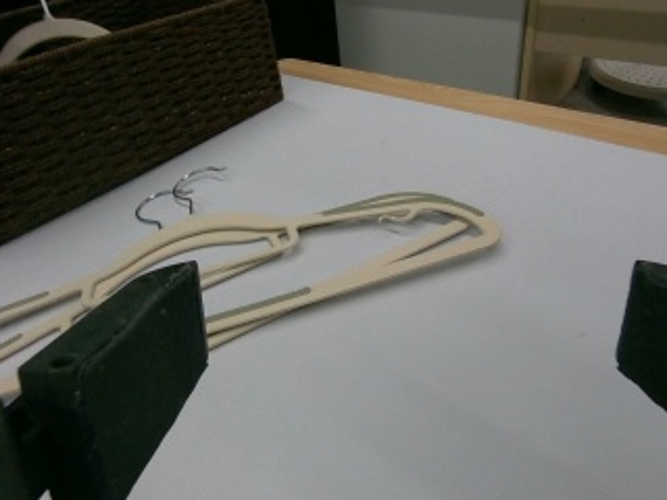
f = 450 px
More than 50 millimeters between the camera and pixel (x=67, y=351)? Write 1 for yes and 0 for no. 1
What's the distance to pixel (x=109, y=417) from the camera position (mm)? 65
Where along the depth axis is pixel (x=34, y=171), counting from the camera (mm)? 393
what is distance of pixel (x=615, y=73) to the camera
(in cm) 157.5
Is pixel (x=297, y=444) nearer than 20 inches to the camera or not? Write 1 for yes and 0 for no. 1
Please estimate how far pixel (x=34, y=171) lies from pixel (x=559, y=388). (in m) 0.422
